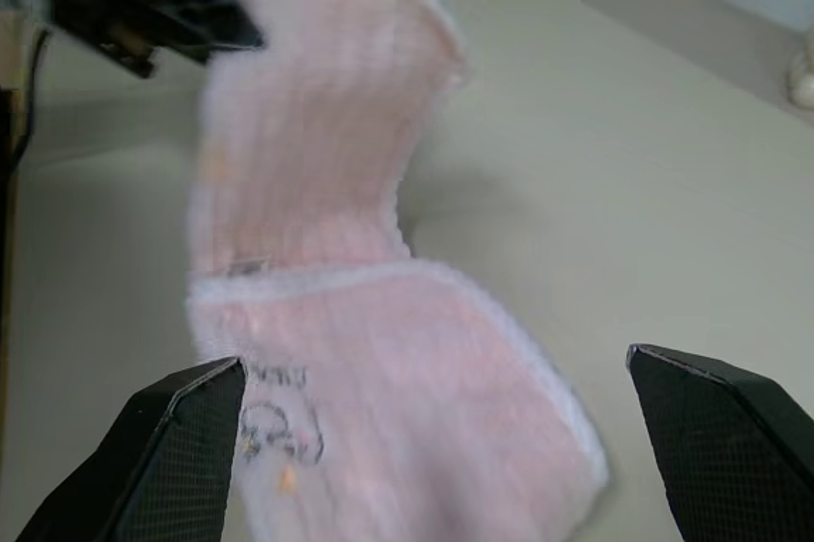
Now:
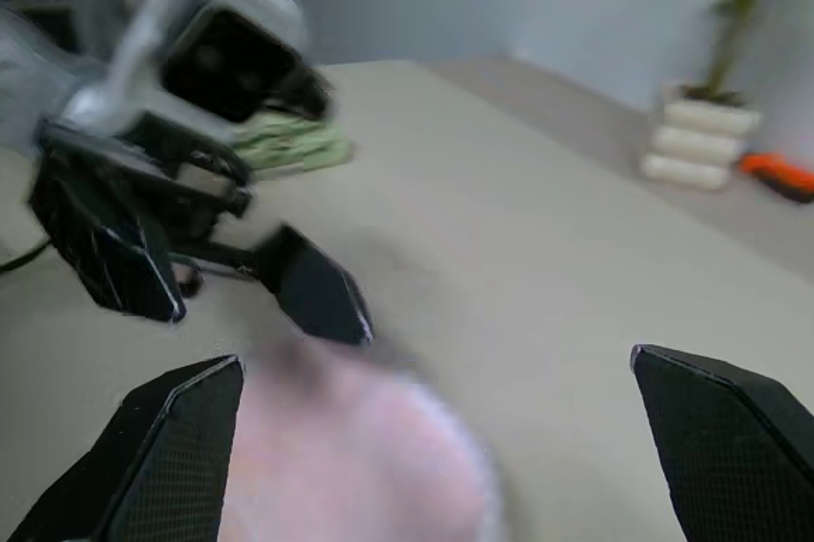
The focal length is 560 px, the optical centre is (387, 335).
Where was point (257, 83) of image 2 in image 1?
out of view
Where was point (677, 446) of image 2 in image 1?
on the gripper
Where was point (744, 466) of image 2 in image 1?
on the gripper
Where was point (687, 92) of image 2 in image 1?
out of view
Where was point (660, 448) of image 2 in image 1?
on the gripper
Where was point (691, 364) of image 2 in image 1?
on the gripper
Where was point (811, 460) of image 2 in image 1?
on the gripper
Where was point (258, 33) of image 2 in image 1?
out of view
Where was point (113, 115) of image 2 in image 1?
out of view
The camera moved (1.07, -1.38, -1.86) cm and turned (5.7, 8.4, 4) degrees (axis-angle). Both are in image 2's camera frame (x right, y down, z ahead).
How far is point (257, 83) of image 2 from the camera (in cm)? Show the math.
Same point in image 1: out of view, so can't triangulate
Estimated depth ≈ 20.4 cm
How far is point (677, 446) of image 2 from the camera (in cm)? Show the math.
Same point in image 1: it moves with the camera, so can't triangulate
Estimated depth ≈ 8.7 cm
